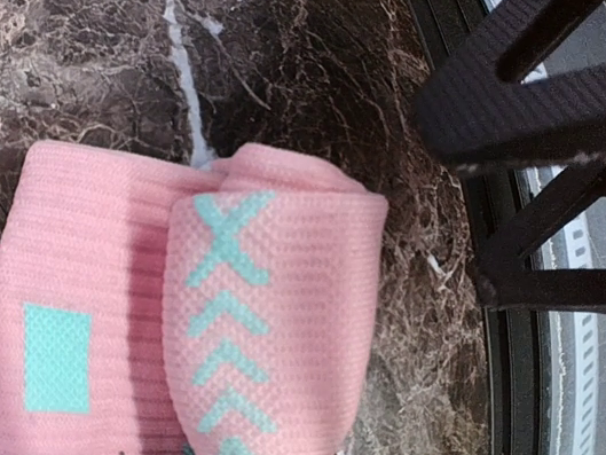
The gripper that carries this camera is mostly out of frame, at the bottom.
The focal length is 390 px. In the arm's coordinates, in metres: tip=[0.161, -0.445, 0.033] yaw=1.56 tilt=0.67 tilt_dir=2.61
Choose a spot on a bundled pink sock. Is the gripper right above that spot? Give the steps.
Bundled pink sock: at (273, 257)
Spot straight below the gripper: (249, 423)
Gap right in the picture ~ -0.013 m (measured parallel to the ground, though from here the point appears right of the landing spot)
Gap up in the picture ~ 0.045 m
Picture right, in the arm's axes = (cos(yaw), sin(yaw)) = (cos(1.56), sin(1.56)) = (0.011, 1.000)
Picture up, in the arm's axes = (-sin(yaw), cos(yaw)) = (-1.000, 0.011)
Move = gap right * picture right + gap up * picture up = -0.013 * (0.011, 1.000) + 0.045 * (-1.000, 0.011) = (-0.045, -0.013) m
Goal = tip + move = (0.161, -0.445) + (-0.045, -0.013) = (0.116, -0.458) m
Distance to move = sqrt((-0.045)**2 + (-0.013)**2) = 0.047 m
Lined up (within 0.02 m)? 0.047 >= 0.02, so no
